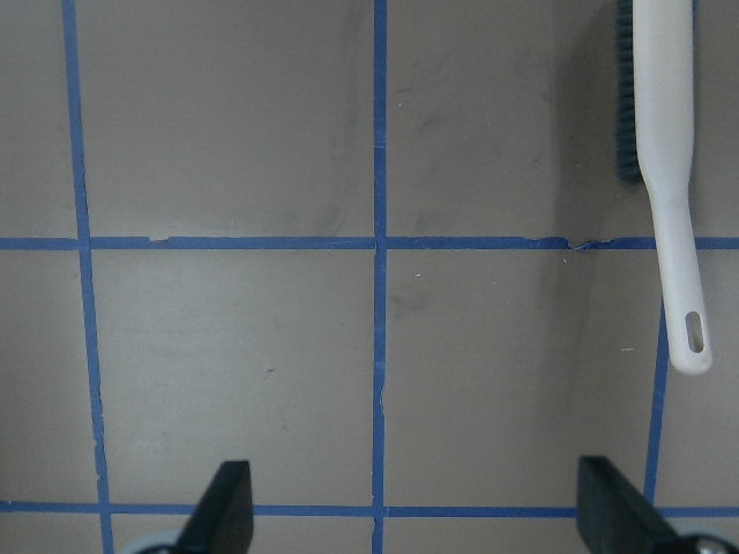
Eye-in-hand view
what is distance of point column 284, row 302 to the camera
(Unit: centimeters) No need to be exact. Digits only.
45

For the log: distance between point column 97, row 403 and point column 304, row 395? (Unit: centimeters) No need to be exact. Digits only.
18

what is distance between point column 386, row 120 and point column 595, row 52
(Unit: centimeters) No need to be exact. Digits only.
17

